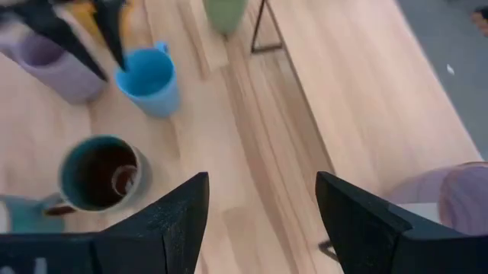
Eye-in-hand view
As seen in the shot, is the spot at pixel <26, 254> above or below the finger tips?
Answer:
below
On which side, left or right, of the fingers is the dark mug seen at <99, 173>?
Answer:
left
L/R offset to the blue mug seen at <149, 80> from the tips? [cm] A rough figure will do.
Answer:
17 cm left
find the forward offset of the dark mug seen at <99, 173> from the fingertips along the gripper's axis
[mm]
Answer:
approx. 234 mm
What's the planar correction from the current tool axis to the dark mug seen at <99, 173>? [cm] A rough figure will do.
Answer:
23 cm left, then 13 cm down
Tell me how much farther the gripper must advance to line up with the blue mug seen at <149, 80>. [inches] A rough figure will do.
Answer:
approx. 13 in
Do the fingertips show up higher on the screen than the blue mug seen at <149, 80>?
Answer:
no
